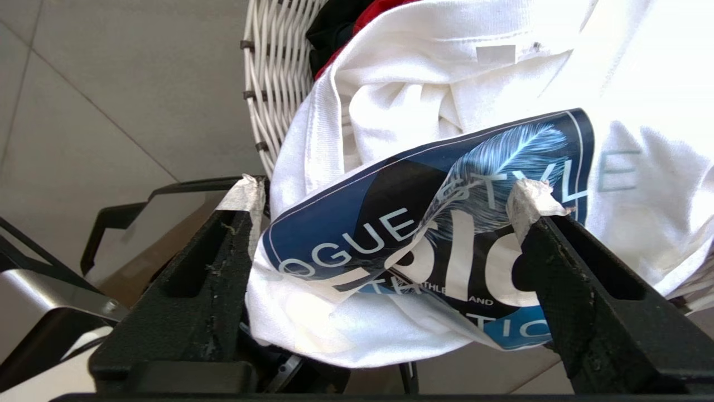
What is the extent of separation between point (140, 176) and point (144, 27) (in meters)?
0.30

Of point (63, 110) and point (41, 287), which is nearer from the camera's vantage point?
point (41, 287)

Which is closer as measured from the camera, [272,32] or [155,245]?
[272,32]

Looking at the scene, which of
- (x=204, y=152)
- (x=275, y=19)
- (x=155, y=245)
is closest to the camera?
(x=275, y=19)

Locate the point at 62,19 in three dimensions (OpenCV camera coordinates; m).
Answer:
(-0.589, -0.368, 0.709)

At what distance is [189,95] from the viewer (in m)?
0.66

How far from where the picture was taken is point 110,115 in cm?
74.9

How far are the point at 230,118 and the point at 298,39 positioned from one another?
1.333 feet

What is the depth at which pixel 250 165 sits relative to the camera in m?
0.67

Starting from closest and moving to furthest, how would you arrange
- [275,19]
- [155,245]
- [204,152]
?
[275,19] → [155,245] → [204,152]

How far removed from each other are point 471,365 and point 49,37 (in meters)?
1.05

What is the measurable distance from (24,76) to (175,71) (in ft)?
1.47

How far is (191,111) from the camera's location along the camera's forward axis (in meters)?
0.67

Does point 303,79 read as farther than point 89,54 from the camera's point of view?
No

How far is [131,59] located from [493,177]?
78.4cm

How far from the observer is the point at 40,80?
792 millimetres

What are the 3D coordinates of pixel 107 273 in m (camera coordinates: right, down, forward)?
(-0.392, 0.107, 0.556)

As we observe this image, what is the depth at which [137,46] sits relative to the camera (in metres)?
0.66

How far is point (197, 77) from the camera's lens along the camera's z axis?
25.39 inches

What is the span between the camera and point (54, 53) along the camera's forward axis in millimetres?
749

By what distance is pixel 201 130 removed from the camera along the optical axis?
67.5 centimetres

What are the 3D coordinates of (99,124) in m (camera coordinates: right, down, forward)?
(-0.559, -0.174, 0.769)

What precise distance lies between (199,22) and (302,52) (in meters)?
0.43
